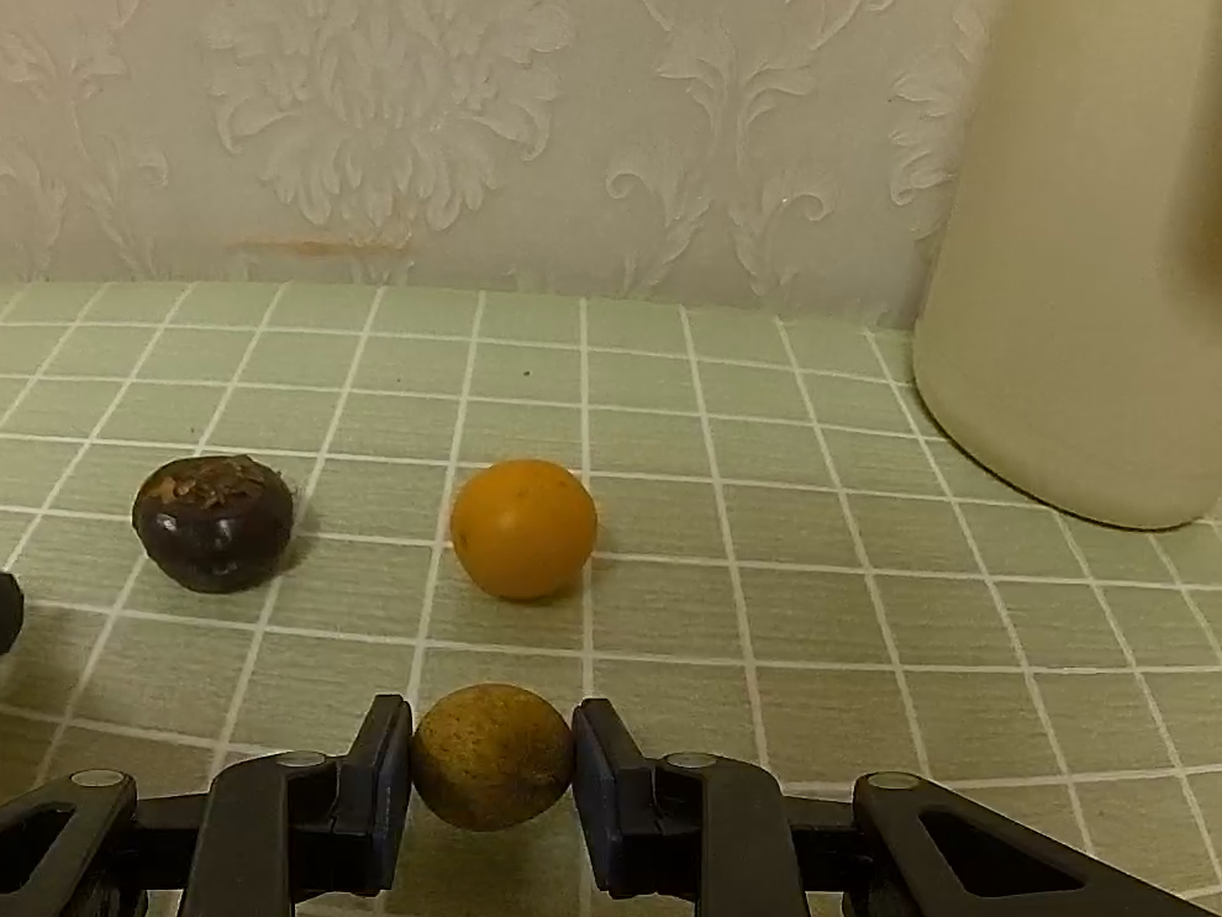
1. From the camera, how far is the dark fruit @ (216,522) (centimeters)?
21.1 centimeters
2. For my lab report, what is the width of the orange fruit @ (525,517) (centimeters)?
3.3 centimeters
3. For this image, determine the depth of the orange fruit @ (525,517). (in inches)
8.1 inches
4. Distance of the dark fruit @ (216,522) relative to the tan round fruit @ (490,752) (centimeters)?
10.8 centimeters
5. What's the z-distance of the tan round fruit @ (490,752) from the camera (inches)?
5.1 inches
